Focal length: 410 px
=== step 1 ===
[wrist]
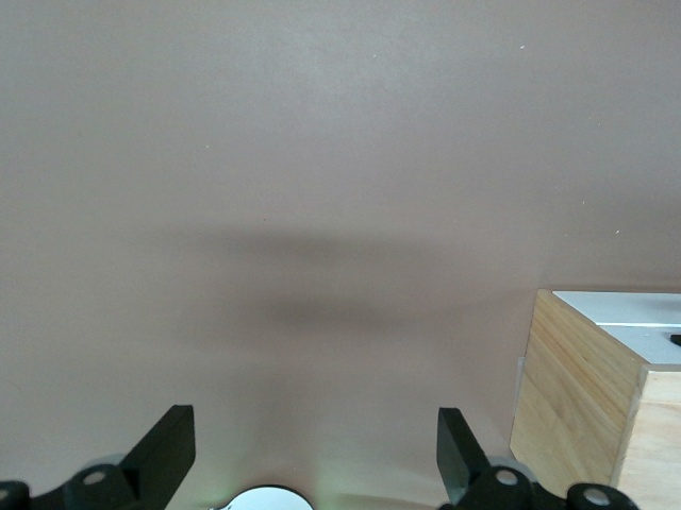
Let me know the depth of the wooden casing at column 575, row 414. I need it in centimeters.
46.1 cm

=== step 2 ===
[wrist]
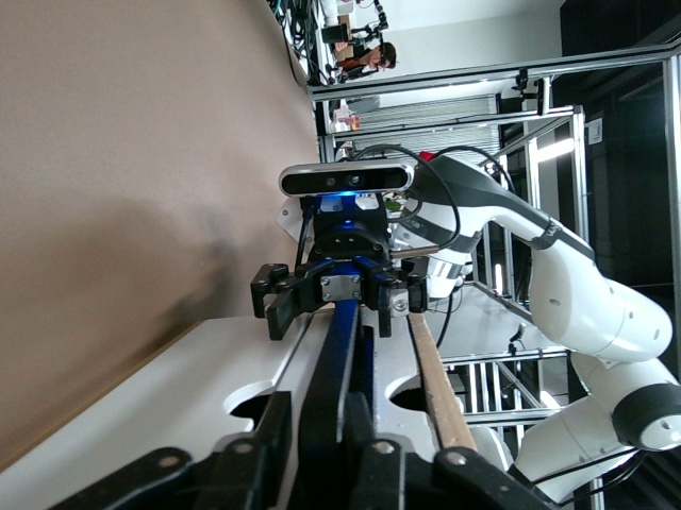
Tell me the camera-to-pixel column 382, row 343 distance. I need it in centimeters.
27.6 cm

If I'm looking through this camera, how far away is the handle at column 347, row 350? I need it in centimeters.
16.8 cm

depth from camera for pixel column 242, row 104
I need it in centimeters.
62.2 cm

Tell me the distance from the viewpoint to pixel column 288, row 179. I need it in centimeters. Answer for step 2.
31.7 cm

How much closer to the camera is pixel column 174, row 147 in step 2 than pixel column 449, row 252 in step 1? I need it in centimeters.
14.2 cm

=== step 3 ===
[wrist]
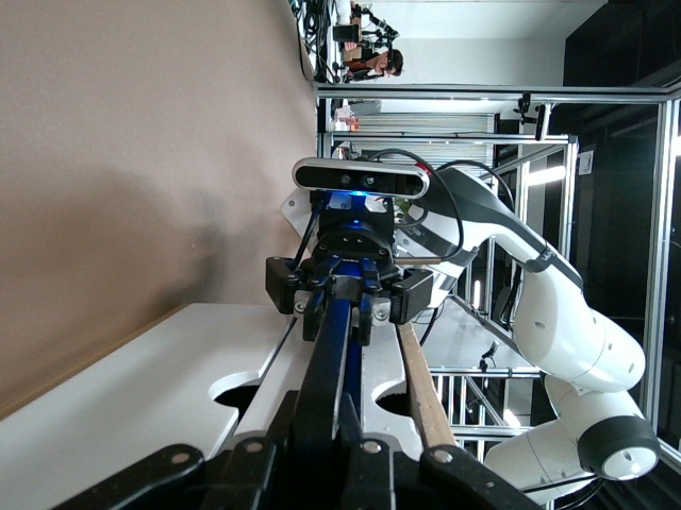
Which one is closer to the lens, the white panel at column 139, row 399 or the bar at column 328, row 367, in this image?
the bar

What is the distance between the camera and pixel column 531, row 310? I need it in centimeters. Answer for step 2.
58.6 cm

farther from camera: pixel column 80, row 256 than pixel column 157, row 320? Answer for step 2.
nope

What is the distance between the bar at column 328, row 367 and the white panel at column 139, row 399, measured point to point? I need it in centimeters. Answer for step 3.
11.6 cm

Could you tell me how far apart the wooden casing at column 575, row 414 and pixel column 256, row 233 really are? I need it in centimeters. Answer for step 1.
43.0 cm

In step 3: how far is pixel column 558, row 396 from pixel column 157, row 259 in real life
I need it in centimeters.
62.0 cm

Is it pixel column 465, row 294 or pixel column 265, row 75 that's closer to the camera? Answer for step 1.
pixel column 265, row 75

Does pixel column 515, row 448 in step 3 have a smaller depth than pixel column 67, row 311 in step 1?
nope

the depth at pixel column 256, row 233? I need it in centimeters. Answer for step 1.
52.1 cm

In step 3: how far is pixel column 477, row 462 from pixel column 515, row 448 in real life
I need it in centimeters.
67.8 cm

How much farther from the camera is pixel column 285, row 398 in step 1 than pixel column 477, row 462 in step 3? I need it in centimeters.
48.0 cm

